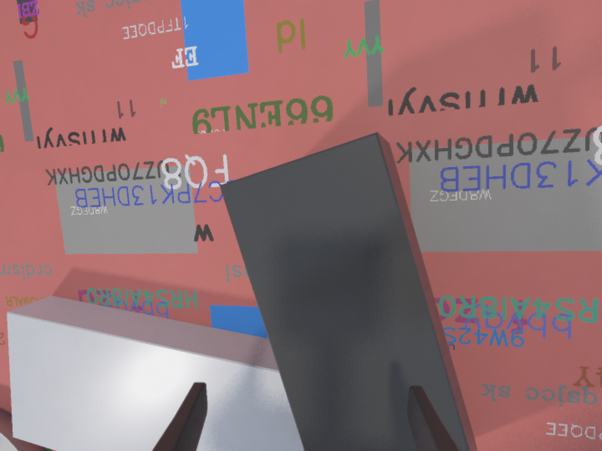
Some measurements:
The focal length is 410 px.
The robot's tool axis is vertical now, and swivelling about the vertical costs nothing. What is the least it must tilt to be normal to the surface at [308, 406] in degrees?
0

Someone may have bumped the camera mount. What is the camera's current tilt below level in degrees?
73

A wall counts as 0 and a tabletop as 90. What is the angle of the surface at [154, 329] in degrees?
0

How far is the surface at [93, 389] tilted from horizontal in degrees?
0

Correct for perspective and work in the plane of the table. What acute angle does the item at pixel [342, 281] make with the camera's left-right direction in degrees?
72

